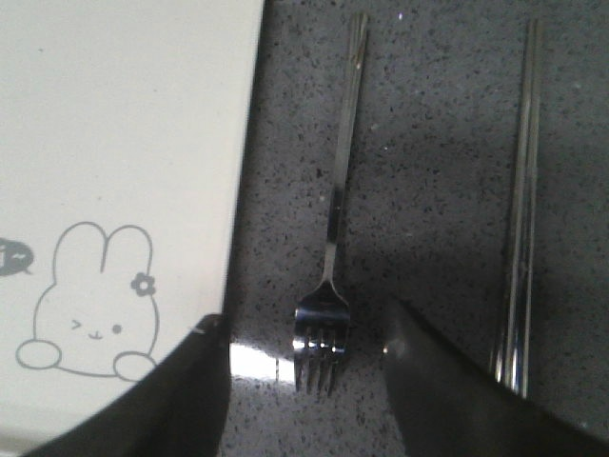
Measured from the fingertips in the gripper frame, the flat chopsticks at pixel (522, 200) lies 10.1 cm right, 0.0 cm up and 11.4 cm forward.
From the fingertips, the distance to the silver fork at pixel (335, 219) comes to 11.3 cm.
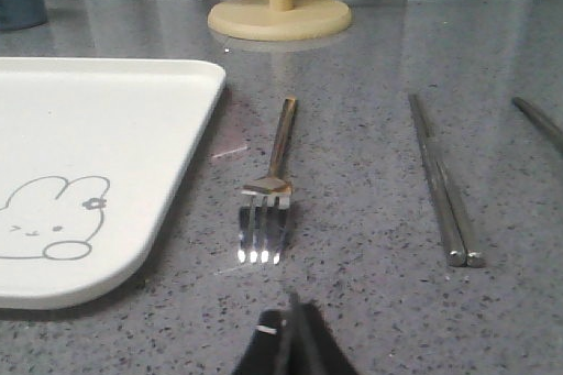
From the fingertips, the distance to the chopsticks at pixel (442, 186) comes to 18.0 cm.
